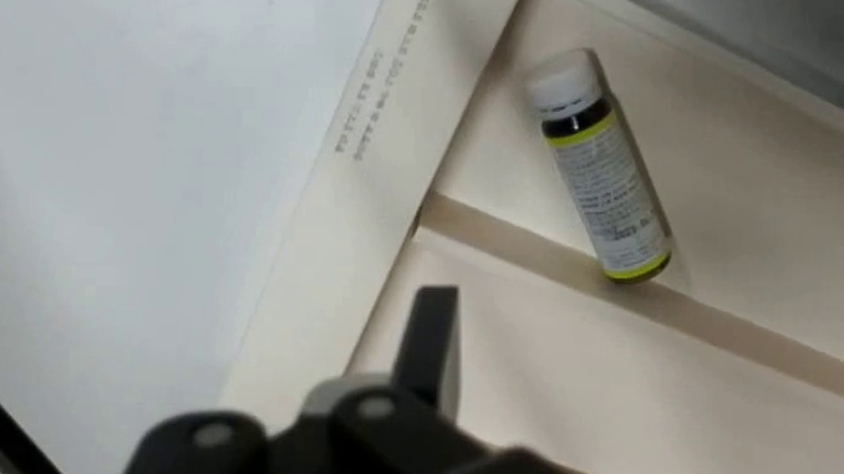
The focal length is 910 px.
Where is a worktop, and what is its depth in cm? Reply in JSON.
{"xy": [136, 5], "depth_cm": 28.3}
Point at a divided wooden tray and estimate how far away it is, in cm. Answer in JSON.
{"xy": [796, 234], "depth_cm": 33.0}
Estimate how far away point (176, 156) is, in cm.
30.4
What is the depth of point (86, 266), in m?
0.318
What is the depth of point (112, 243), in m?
0.314
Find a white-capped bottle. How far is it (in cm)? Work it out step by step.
Pixel: (609, 185)
Endpoints: (553, 56), (649, 279)
Apparent size = √((649 − 553)² + (279 − 56)²) = 243 px
Actual size ≈ 8.1 cm
Depth = focal length × actual size / apparent size = 910 × 8.1 / 243 = 30.3 cm
